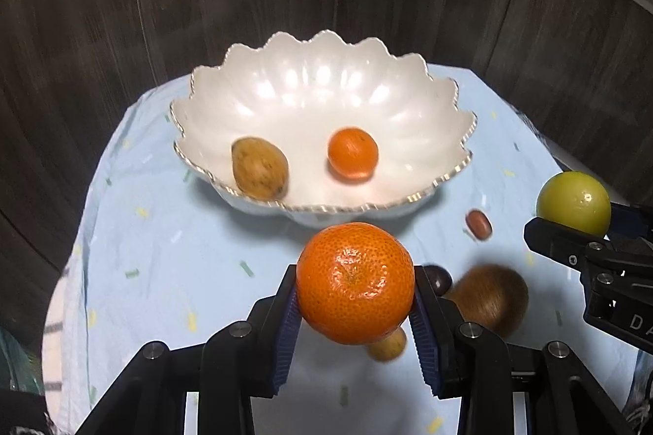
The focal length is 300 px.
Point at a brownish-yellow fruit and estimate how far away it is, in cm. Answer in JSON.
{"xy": [261, 174], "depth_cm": 21.8}
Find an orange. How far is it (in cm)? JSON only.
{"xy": [354, 274], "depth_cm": 9.1}
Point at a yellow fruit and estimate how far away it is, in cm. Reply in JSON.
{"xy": [573, 198], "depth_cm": 12.4}
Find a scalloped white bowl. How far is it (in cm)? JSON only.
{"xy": [288, 92], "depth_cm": 34.5}
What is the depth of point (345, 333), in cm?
8.8
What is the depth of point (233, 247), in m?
0.225
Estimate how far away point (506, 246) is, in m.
0.251
